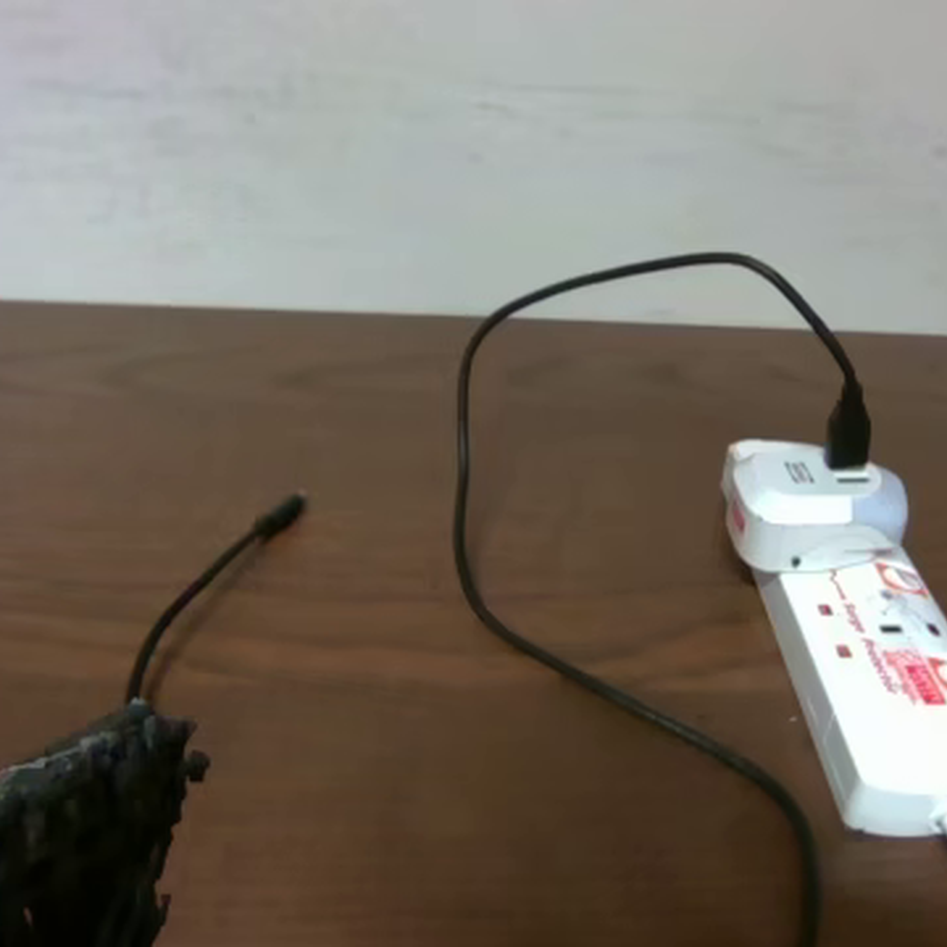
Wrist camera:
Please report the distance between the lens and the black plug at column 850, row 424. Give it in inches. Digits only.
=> 13.4
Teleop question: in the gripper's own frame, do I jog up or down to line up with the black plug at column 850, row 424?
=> down
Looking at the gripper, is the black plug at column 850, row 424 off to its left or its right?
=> right
